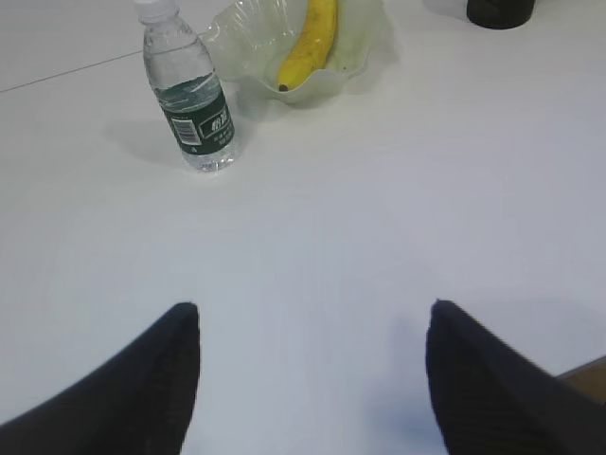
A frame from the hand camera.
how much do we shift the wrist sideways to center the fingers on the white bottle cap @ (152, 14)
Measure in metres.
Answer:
0.120 metres to the left to line up with the white bottle cap @ (152, 14).
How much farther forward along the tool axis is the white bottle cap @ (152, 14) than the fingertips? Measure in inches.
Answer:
11.3 inches along the approach axis.
